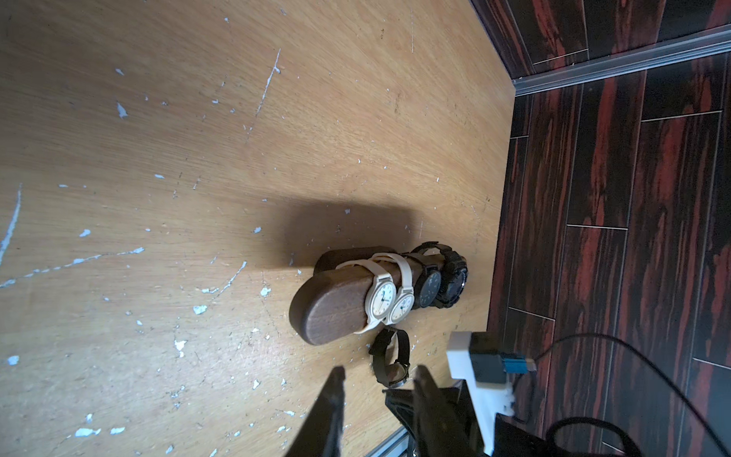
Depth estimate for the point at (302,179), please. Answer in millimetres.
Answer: 255 millimetres
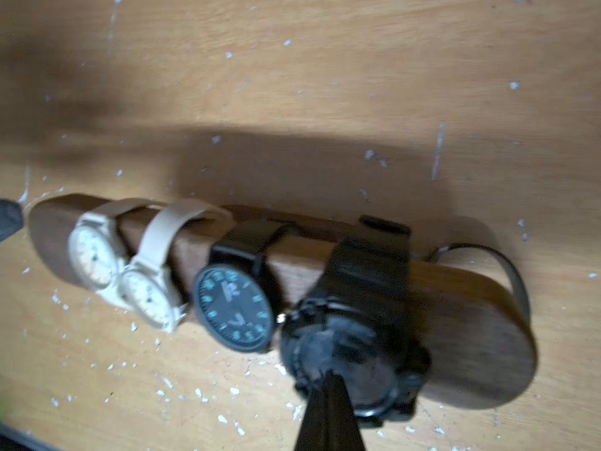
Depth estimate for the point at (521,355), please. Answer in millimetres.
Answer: 90 millimetres
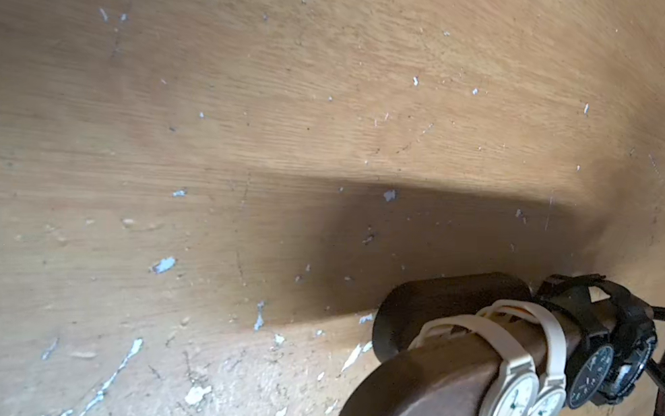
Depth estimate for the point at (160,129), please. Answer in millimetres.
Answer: 184 millimetres
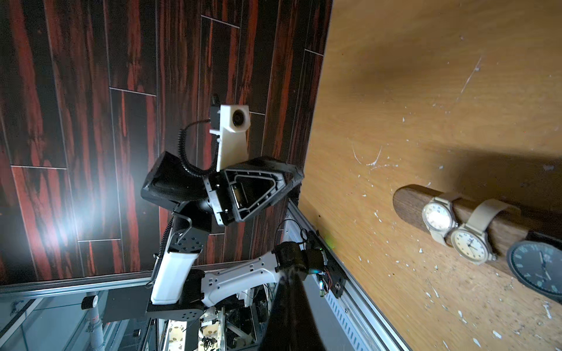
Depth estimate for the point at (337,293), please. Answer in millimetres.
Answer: 499 millimetres
